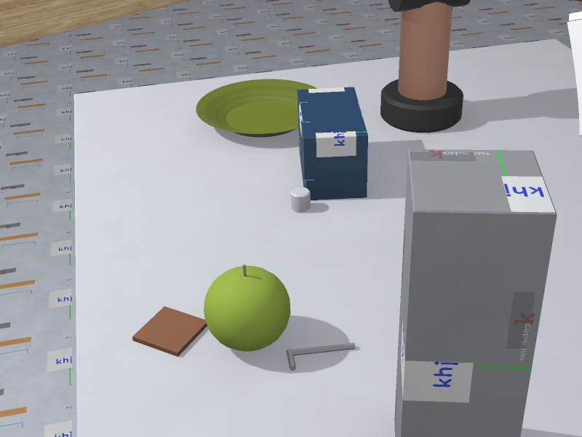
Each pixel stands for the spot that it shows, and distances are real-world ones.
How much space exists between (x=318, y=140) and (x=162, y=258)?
0.638 ft

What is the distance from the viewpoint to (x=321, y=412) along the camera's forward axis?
0.59 meters

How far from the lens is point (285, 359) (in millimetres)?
644

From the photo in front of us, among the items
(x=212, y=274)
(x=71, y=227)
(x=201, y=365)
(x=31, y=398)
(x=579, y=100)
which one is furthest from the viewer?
(x=71, y=227)

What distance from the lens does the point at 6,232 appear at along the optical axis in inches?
96.24

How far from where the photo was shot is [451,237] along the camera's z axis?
16.46 inches

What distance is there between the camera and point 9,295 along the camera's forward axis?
2175 mm

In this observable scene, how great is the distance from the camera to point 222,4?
432.1 centimetres

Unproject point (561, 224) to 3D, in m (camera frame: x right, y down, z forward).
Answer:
(0.265, 0.006, 0.799)

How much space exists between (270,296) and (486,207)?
250 millimetres

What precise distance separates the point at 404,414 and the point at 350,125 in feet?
1.34

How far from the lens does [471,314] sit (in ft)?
1.45

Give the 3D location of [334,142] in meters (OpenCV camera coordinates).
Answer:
(0.044, -0.076, 0.818)

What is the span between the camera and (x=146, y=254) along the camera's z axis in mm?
777

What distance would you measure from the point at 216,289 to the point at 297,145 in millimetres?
368

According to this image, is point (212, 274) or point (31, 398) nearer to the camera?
point (212, 274)

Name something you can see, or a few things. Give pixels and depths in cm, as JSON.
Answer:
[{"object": "hex key", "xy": [315, 350], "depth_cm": 64.7}]

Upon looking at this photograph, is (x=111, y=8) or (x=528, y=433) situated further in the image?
(x=111, y=8)
